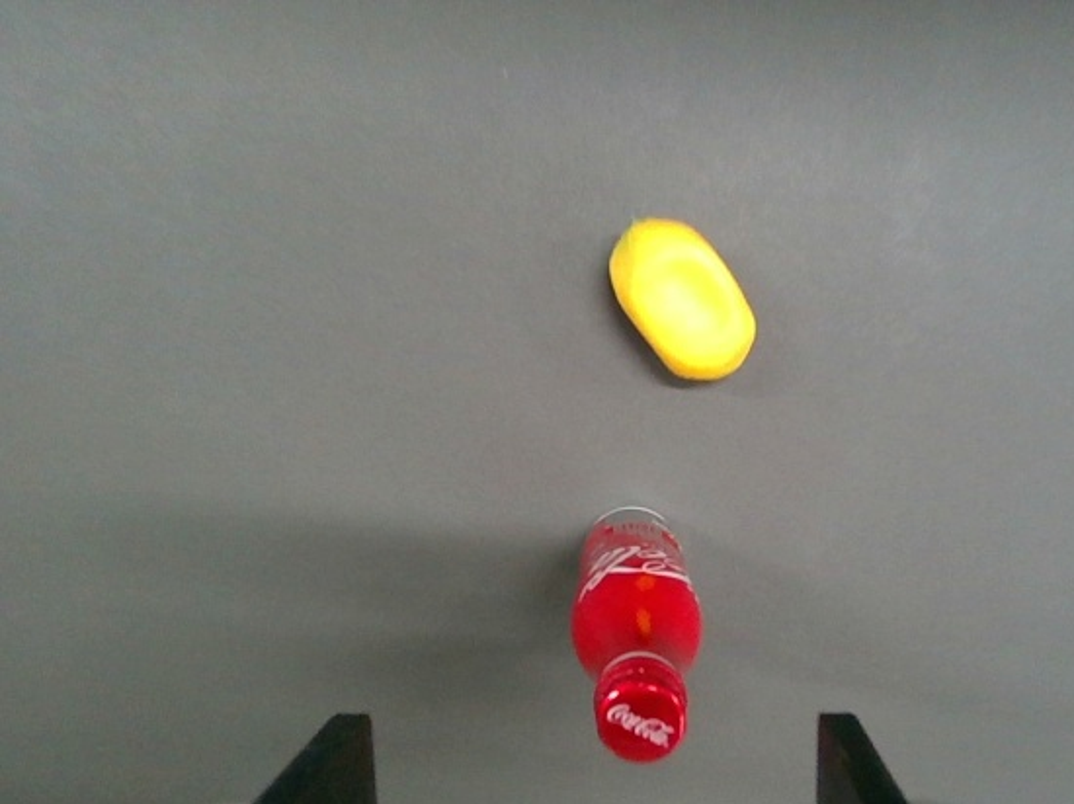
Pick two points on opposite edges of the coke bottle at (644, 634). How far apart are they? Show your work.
Real span ≈ 4.7 cm
Edges: (573, 634), (700, 634)
Span in the image = 700 - 573 = 127 px
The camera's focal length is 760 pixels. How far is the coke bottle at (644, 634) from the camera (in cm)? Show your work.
Distance = focal length · real span / span in the image = 760 · 4.7 / 127 = 28.1 cm
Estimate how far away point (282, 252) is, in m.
0.371
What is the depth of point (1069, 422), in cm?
40.3
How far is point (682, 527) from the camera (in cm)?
40.1
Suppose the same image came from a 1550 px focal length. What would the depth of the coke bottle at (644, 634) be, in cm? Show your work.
Distance = focal length · real span / span in the image = 1550 · 4.7 / 127 = 57.4 cm
